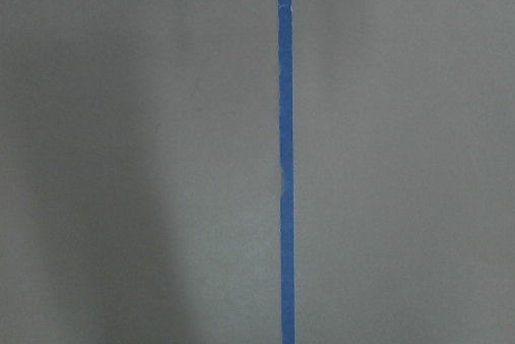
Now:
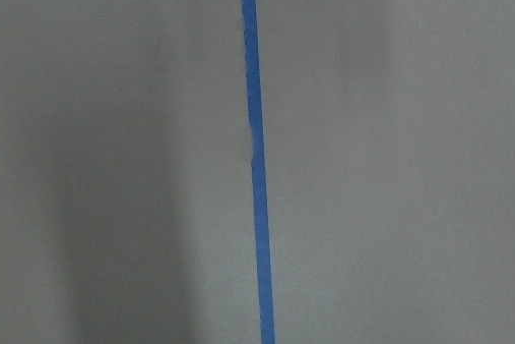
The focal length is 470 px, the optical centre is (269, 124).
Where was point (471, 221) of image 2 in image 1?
[481, 257]
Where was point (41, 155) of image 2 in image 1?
[78, 187]
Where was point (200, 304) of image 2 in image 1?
[227, 330]
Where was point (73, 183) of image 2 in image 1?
[109, 215]
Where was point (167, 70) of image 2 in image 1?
[204, 110]
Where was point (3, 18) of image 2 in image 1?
[44, 54]
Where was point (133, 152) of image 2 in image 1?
[168, 186]
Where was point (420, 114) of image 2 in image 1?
[440, 158]
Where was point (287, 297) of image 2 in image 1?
[309, 324]
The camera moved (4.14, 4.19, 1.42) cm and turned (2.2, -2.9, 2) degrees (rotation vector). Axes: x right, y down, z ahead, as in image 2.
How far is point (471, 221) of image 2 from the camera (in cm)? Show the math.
In image 1: (481, 257)
Lens distortion: small
Without the rotation = (481, 257) rotated by (-2.2, 2.9, -2) degrees = (518, 272)
Parallax in y = 272 − 221 = 51 px
Pixels from centre = 272 − 124 = 148 px
Depth = (focal length × move down − pixels from centre × move ahead) ÷ parallax = (470 × 4.19 − 148 × 1.42) ÷ 51 = (1969.3 − 210.16) ÷ 51 = 1759.14 ÷ 51 = 34.5 cm
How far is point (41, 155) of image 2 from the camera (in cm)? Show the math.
In image 1: (78, 187)
Lens distortion: small
Without the rotation = (78, 187) rotated by (-2.2, 2.9, -2) degrees = (107, 210)
Parallax in x = 107 − 41 = 66 px
Pixels from centre = 107 − 269 = -162 px
Depth = (focal length × move right − pixels from centre × move ahead) ÷ parallax = (470 × 4.14 − (-162) × 1.42) ÷ 66 = (1945.8 − (-230.04)) ÷ 66 = 2175.84 ÷ 66 = 33.0 cm
